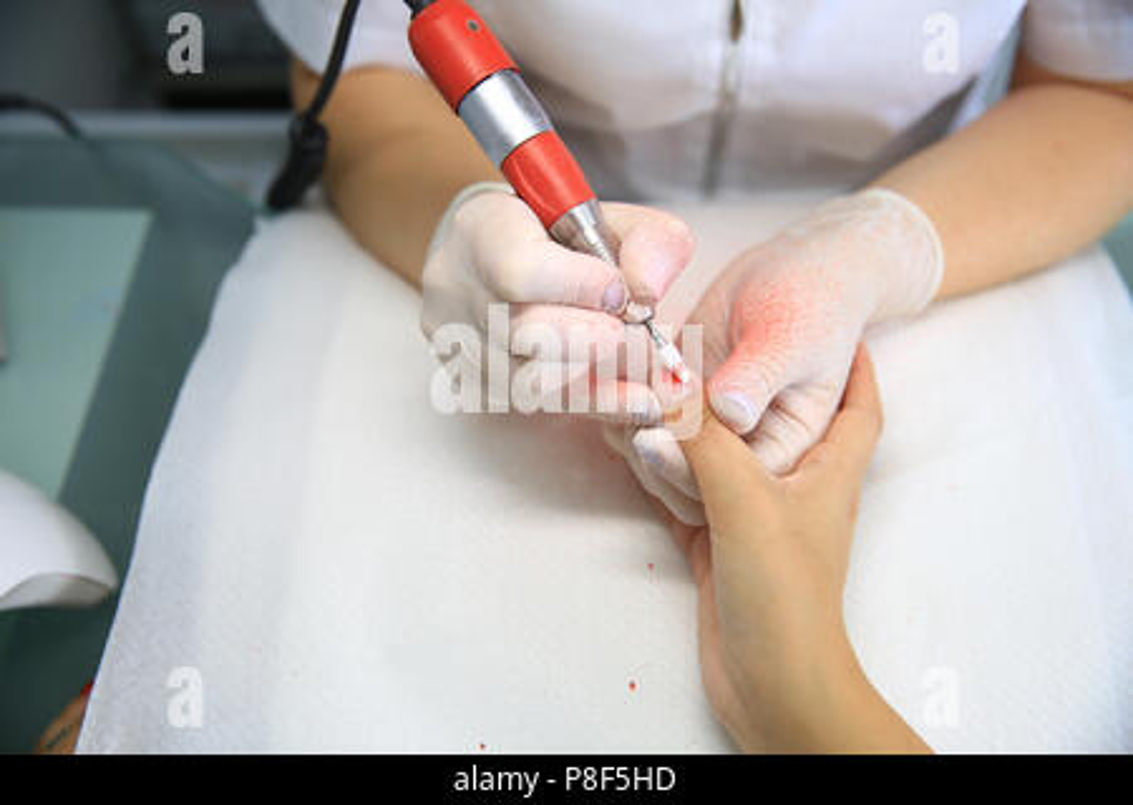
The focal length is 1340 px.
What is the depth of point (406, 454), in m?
0.599
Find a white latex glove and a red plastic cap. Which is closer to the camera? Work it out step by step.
White latex glove: pixel (794, 333), depth: about 57.2 cm
Red plastic cap: pixel (547, 177), depth: about 51.6 cm
Compare the depths: 51.6 < 57.2
Closer to the camera: red plastic cap
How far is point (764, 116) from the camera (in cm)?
68.8
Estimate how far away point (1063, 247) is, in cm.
65.5
